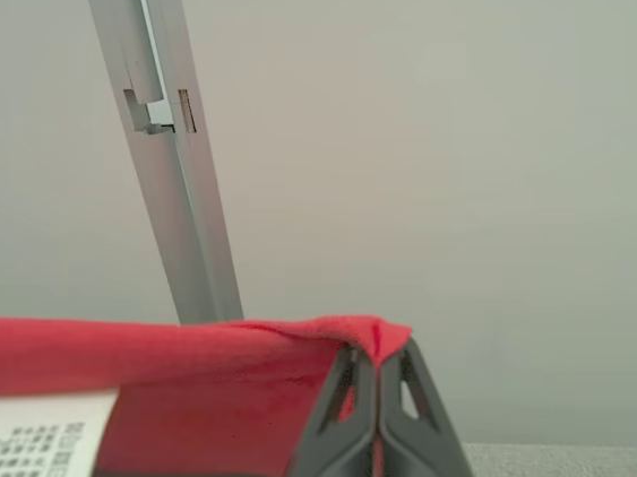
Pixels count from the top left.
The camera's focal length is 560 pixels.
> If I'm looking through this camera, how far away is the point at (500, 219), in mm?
477
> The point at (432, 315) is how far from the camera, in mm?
522
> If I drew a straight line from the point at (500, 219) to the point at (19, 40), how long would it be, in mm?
434
